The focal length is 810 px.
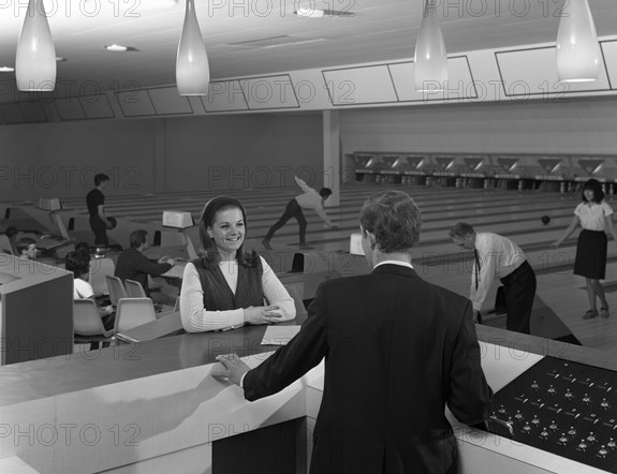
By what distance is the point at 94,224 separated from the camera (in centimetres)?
1139

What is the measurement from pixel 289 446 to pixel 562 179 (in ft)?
67.8

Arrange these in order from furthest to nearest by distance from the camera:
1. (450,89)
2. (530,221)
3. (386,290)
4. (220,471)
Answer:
(530,221)
(450,89)
(220,471)
(386,290)

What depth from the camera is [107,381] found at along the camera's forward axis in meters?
2.22

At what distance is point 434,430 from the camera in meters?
1.99

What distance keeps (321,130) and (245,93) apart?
14352mm

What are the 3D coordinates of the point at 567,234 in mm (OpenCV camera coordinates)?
(2619, -27, 8180)

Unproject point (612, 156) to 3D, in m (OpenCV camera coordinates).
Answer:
(7.30, -1.95, 19.43)

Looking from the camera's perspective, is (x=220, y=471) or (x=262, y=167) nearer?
(x=220, y=471)

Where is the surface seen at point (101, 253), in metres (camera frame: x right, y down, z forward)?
(-2.38, 0.19, 9.33)

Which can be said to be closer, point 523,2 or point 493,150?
point 523,2

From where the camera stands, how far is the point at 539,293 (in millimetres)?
8343

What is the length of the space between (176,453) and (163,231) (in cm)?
926

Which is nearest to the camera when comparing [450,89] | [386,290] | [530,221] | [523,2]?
[386,290]

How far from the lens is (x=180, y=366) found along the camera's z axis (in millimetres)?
2390

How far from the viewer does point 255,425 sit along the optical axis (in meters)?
2.57

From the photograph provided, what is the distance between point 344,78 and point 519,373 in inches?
348

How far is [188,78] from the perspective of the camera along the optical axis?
3.52m

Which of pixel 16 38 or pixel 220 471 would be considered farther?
pixel 16 38

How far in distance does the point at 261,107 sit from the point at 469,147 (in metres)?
11.6

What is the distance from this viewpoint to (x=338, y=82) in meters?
11.0

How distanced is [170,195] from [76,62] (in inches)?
487

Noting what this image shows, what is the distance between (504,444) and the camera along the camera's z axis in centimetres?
203
